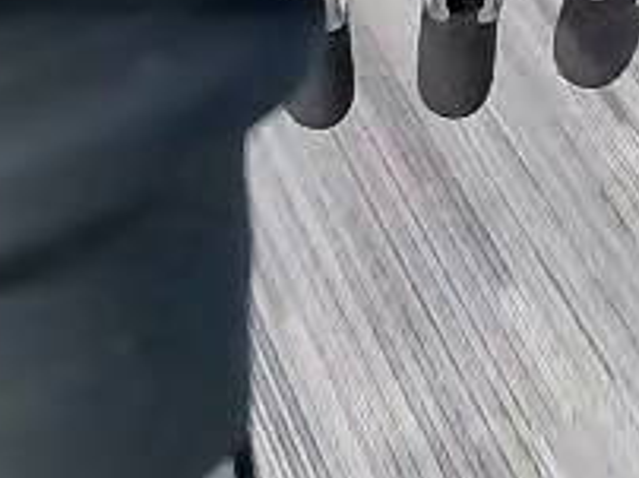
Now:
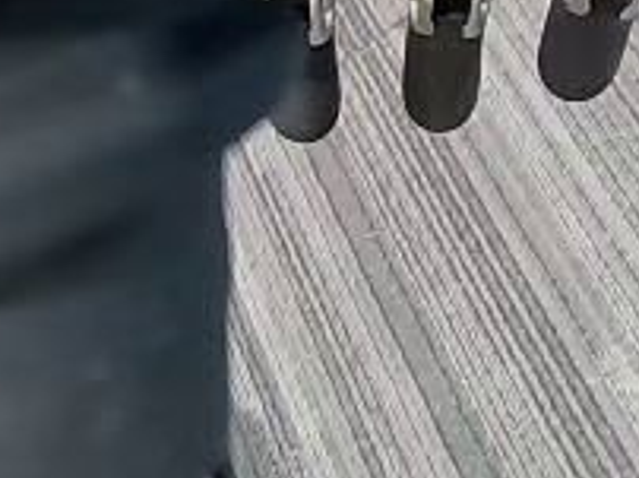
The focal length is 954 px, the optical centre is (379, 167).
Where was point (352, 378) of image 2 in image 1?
hidden
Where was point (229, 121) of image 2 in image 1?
on the gripper
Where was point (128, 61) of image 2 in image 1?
on the gripper
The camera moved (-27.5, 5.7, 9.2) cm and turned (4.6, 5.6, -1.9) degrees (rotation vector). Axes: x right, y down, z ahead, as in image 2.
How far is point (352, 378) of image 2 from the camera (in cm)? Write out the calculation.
Same point in image 1: hidden, so can't triangulate
Estimated depth ≈ 62.9 cm
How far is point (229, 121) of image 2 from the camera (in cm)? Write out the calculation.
Same point in image 1: it moves with the camera, so can't triangulate
Estimated depth ≈ 6.2 cm
